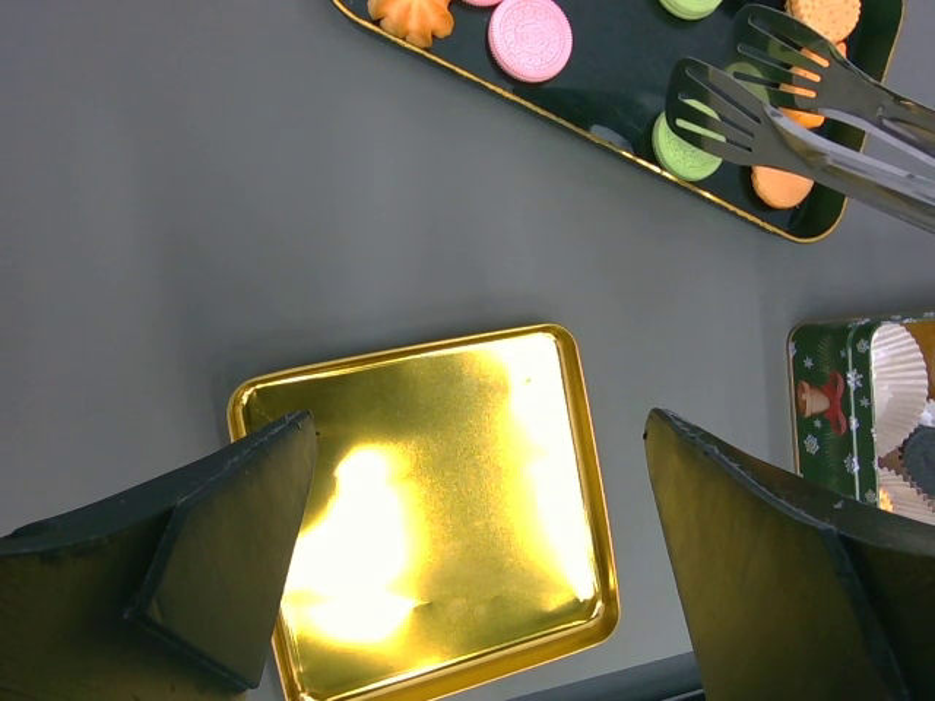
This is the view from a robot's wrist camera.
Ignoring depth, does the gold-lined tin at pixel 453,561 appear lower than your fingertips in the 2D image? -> Yes
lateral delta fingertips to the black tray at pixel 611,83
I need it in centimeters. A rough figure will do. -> 7 to the right
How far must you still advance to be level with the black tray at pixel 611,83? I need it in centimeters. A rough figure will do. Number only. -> 23
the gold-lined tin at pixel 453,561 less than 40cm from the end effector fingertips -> Yes
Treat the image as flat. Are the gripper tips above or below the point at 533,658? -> Above
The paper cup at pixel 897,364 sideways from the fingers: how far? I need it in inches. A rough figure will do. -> 10 to the right
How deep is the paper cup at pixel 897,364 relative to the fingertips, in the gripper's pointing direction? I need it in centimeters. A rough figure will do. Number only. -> 13
